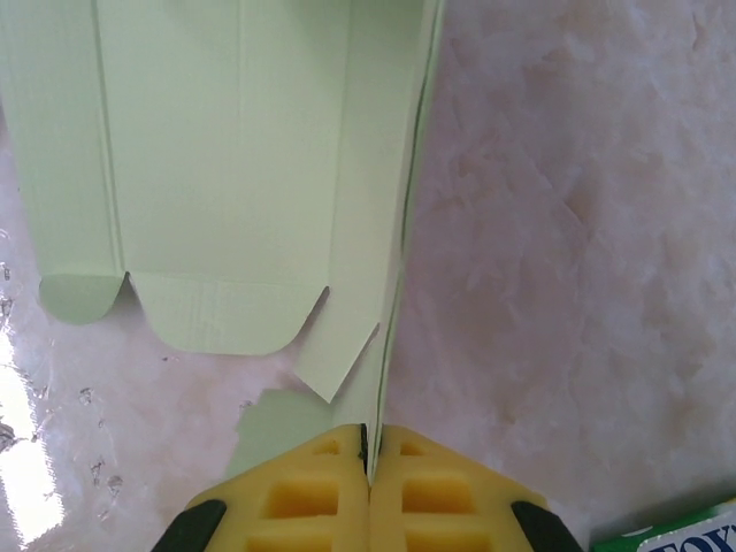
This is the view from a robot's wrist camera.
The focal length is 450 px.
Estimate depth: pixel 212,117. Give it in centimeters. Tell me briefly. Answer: The camera is separated from pixel 212,117 by 19.2 centimeters.
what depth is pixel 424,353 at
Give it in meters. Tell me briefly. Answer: Pixel 424,353 is at a depth of 0.264 meters.
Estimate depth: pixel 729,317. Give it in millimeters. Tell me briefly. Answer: From the lens, pixel 729,317 is about 321 millimeters away.
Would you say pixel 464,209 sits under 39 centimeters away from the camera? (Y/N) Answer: Y
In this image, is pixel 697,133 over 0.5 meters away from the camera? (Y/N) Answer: N
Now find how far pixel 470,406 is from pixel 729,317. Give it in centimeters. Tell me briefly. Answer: From pixel 729,317 to pixel 470,406 it is 21.1 centimeters.
